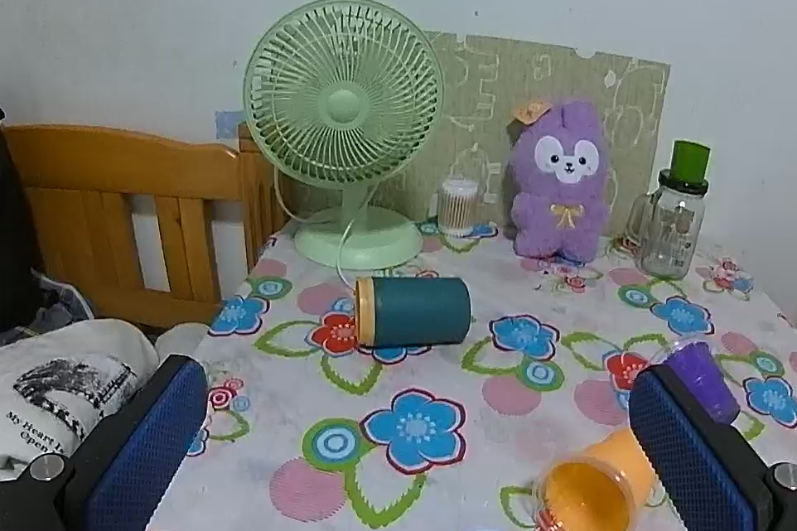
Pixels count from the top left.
Facing the camera, which way do I nudge the green fan so it gets nearer the purple plush toy, my left or right?
Answer: Left.
If the green fan were spun around to face directly toward the purple plush toy, which side of the picture would it be facing, right or left?
Answer: Right.
